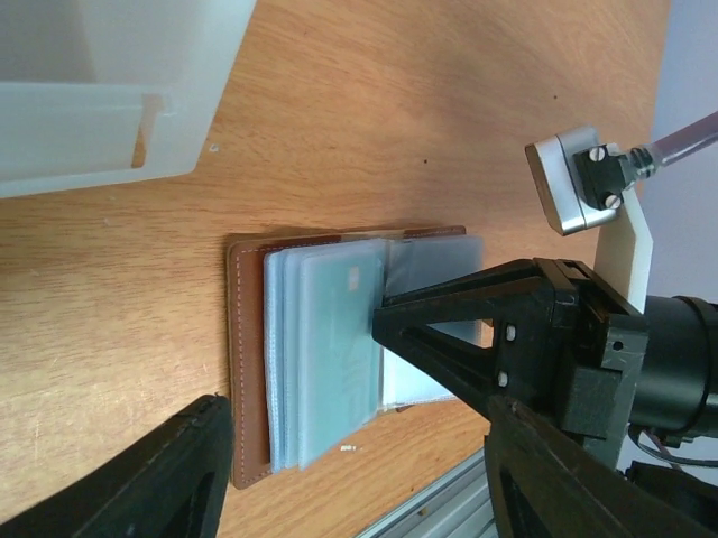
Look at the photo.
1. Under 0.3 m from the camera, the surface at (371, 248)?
Yep.
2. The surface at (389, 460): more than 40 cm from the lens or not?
Nope.
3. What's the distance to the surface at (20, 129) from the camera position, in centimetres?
8.3 cm.
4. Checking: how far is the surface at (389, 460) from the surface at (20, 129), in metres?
0.242 m.
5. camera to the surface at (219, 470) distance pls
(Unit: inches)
3.7 in.
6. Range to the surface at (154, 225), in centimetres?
14.4 cm.
